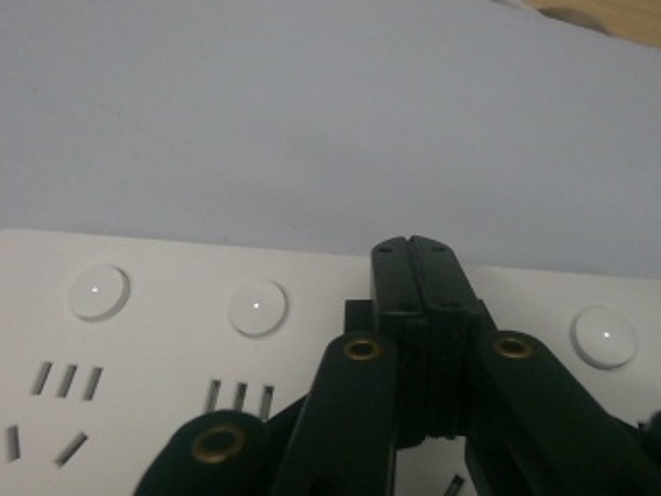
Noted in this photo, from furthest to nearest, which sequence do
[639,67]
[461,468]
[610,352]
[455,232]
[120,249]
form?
[639,67] → [455,232] → [120,249] → [610,352] → [461,468]

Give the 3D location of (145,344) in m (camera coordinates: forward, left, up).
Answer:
(0.112, 0.045, -0.023)

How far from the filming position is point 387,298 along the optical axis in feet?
0.256

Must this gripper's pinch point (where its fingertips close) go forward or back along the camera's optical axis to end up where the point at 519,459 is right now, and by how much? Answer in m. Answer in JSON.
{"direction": "back", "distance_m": 0.057}

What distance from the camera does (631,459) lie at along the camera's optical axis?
0.154 feet

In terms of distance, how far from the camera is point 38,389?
110 millimetres

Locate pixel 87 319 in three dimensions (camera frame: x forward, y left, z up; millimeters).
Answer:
(115, 60, -18)

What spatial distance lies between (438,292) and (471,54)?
0.489 feet

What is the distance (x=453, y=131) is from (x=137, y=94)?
132 millimetres

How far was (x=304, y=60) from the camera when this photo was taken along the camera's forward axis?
194mm

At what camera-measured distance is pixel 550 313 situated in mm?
106

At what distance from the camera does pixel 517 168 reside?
0.528ft

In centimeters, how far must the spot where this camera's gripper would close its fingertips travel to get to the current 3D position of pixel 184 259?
5.5

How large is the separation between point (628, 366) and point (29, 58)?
25.7cm

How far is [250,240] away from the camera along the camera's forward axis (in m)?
0.157

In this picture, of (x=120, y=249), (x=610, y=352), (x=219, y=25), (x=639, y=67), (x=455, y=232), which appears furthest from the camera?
(x=219, y=25)

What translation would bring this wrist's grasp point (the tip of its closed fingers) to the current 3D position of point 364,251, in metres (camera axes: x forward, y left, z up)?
(0.040, 0.004, 0.005)

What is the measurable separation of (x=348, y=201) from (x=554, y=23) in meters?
0.130

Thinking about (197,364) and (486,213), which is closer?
(197,364)

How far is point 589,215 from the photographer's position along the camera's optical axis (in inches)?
5.89

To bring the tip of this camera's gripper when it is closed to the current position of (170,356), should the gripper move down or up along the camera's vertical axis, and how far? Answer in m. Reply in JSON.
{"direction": "down", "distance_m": 0.020}

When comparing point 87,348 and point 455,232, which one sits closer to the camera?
point 87,348

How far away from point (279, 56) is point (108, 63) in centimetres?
7.6

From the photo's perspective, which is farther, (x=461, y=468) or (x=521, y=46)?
(x=521, y=46)

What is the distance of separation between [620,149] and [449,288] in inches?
5.01

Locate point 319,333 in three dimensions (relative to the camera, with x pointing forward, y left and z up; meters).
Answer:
(0.109, 0.003, -0.021)

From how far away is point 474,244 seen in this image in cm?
14.9
